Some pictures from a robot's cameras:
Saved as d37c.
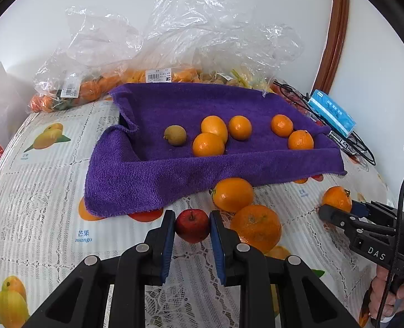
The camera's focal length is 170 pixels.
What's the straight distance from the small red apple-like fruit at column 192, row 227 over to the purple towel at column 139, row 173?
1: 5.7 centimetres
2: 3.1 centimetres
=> 1: 5.7 centimetres
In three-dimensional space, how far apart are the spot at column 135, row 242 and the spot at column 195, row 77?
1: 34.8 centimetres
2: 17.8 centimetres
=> 1: 34.8 centimetres
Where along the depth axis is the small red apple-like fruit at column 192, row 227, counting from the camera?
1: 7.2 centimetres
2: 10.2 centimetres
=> 2: 10.2 centimetres
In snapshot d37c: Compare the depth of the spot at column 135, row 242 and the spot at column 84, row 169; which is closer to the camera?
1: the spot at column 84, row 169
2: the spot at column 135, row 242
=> 2: the spot at column 135, row 242
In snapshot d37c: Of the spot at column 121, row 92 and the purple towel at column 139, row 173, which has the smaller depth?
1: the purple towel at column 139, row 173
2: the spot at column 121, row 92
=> 1: the purple towel at column 139, row 173
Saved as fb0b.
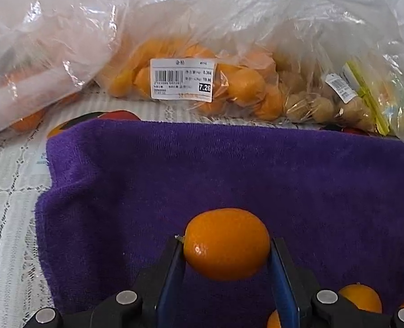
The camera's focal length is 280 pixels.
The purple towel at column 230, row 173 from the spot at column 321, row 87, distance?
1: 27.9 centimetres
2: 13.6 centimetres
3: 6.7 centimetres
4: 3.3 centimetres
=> 2: 13.6 centimetres
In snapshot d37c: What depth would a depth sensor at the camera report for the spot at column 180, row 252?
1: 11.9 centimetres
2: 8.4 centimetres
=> 1: 11.9 centimetres
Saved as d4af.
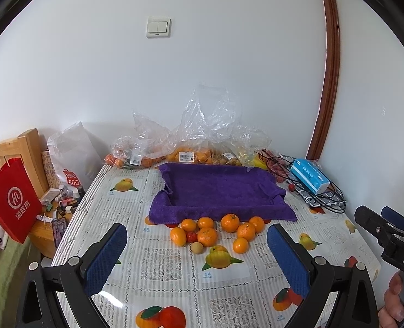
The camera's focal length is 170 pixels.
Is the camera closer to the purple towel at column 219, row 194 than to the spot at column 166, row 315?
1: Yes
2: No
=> 2: No
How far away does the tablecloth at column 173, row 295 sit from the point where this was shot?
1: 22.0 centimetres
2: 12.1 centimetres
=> 1: 22.0 centimetres
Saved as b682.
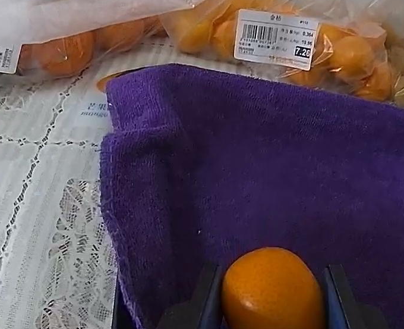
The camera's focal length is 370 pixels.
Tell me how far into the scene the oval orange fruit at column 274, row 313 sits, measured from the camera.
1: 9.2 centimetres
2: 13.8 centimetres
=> 1: 9.2 centimetres
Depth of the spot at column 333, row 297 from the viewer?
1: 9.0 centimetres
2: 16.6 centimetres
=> 1: 9.0 centimetres
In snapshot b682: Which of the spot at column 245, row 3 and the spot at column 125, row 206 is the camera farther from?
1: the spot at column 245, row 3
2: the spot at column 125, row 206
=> 1: the spot at column 245, row 3
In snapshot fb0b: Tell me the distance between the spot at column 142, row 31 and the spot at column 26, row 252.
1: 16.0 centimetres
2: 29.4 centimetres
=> 1: 16.0 centimetres
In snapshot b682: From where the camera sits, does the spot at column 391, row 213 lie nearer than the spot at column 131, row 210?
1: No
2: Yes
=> 1: No
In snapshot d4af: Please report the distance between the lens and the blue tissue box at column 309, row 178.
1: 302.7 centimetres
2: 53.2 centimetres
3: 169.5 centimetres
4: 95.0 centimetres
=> 2: 53.2 centimetres
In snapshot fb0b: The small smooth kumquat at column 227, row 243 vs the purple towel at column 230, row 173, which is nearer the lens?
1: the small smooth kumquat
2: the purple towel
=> 1: the small smooth kumquat
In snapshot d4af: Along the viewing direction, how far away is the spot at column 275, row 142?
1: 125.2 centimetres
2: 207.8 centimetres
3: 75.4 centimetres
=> 3: 75.4 centimetres
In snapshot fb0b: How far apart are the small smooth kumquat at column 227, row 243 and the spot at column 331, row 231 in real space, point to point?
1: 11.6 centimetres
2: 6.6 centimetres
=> 1: 11.6 centimetres
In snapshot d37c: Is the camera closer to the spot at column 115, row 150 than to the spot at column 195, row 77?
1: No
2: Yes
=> 2: Yes
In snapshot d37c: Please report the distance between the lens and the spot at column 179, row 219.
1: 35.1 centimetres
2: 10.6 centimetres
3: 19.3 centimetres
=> 2: 10.6 centimetres
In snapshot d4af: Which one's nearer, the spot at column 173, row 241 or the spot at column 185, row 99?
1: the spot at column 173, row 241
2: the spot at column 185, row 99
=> 1: the spot at column 173, row 241
